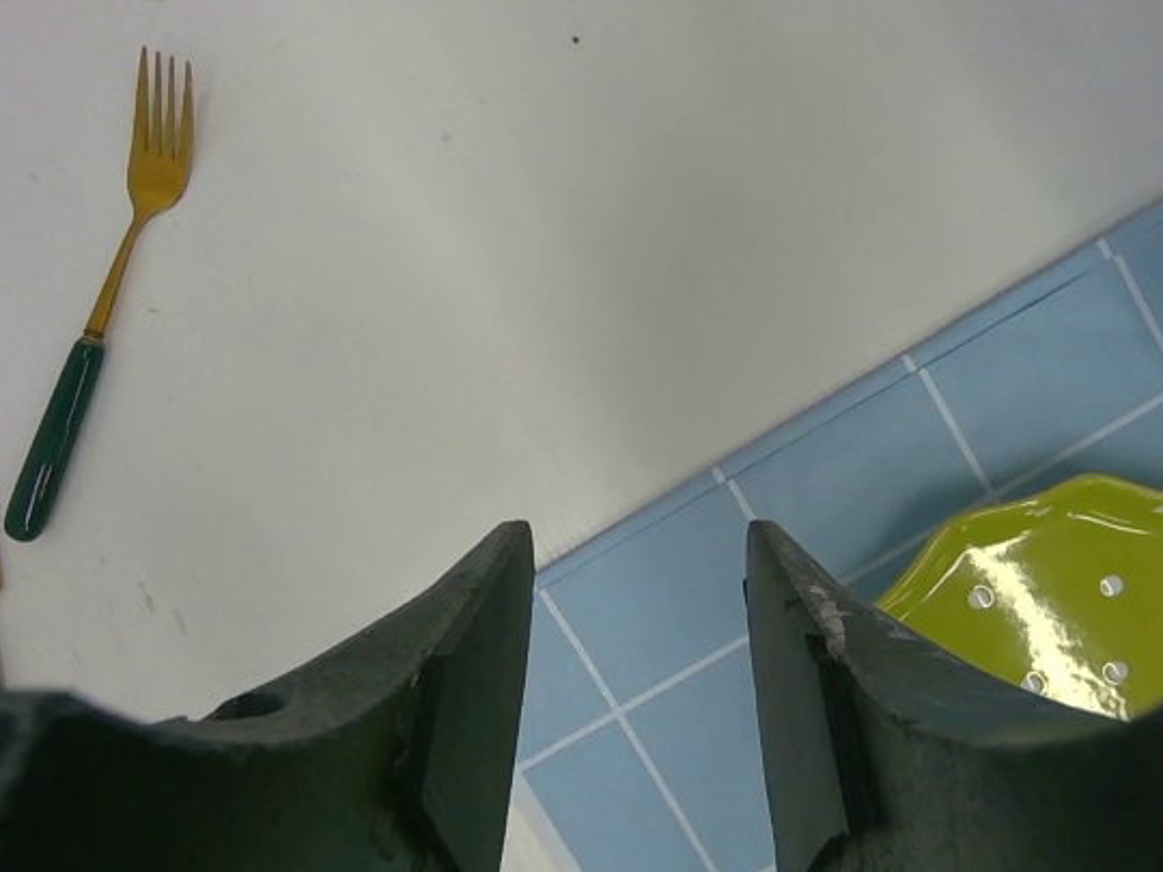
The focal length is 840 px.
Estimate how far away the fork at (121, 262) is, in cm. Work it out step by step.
Actual size ≈ 17.9 cm
Edge pixels: (42, 530), (174, 84)
Apparent size = √((174 − 42)² + (530 − 84)²) = 465 px
Depth = focal length × actual size ÷ apparent size = 840 × 17.9 ÷ 465 = 32.3 cm
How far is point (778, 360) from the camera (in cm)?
31.4
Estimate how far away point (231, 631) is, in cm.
32.5
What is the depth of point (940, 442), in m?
0.311
